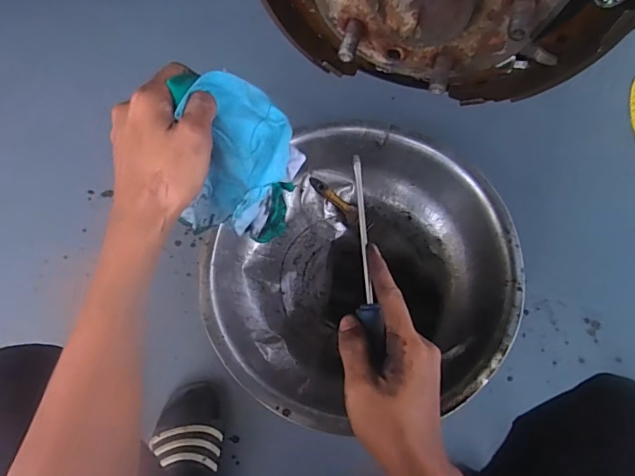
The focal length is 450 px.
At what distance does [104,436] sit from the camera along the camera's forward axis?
0.932ft

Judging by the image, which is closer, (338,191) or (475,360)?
(475,360)

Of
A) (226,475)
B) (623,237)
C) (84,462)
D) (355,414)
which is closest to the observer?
(84,462)

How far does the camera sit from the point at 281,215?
39.4cm

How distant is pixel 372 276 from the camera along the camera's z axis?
0.36m

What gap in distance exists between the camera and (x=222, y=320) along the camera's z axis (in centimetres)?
68.4

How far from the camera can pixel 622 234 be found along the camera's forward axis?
3.223ft

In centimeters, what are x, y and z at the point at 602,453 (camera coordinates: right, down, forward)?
(22.1, 16.8, 35.0)

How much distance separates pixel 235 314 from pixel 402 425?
0.48m

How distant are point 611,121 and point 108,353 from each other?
1.10 m

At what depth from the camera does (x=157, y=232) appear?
0.30 metres

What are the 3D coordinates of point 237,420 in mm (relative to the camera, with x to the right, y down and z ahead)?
(-137, 314, 772)

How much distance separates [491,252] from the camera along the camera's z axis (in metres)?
0.73

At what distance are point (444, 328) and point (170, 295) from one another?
51.2 cm

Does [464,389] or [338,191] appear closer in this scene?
[464,389]

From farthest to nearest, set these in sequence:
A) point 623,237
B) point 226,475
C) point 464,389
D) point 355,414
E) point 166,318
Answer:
point 623,237
point 166,318
point 226,475
point 464,389
point 355,414

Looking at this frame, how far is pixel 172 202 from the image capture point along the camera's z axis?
30.5 cm

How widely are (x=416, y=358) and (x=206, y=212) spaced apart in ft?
0.73

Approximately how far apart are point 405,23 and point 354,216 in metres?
0.58

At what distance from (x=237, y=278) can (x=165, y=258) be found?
0.601ft

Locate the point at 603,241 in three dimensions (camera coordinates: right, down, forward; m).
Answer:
(0.653, 0.009, 1.027)

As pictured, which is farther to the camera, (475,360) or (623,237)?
(623,237)

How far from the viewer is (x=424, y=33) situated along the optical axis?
0.29 m
